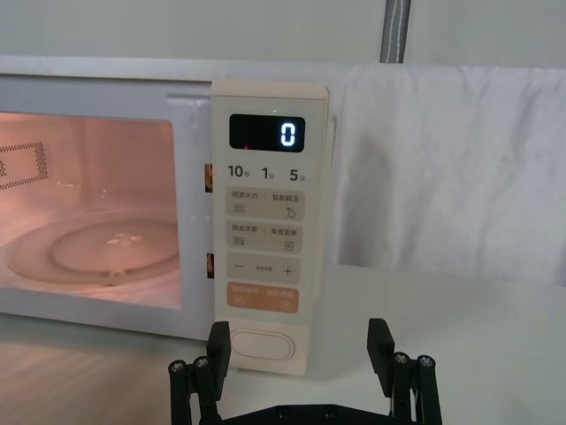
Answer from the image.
the spot at <389, 259> or the spot at <183, 324> farther away	spot at <389, 259>
sensor-to-spot at <382, 298> distance (cm)	44.5
camera-to-spot at <362, 374> distance (cm)	32.3
closer to camera (the spot at <494, 391> vs the spot at <484, 118>)	spot at <494, 391>
camera range to the spot at <243, 403> (cm)	28.5
